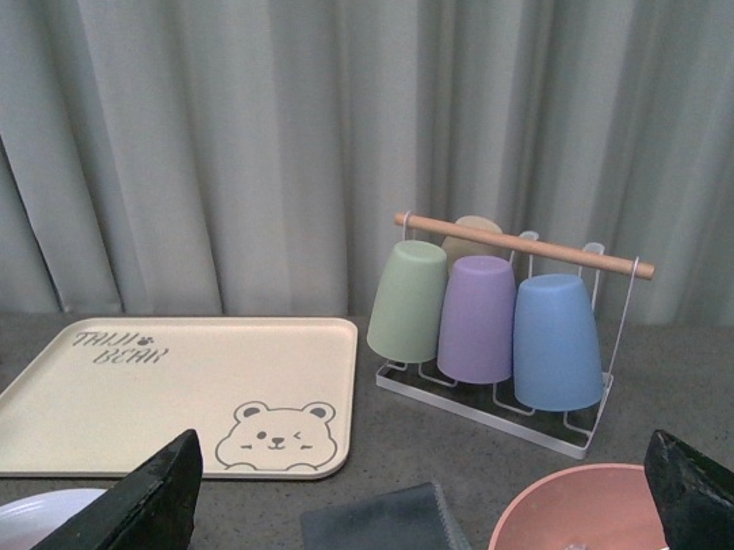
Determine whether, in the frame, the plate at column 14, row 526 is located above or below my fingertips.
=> The plate at column 14, row 526 appears below the fingertips in the frame.
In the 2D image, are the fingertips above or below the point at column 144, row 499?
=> In the 2D image, the fingertips are above the point at column 144, row 499.
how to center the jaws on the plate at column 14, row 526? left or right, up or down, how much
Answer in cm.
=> For a straight-on approach to the plate at column 14, row 526, shift the end effector 28.4 centimetres to the left and 27.5 centimetres down.
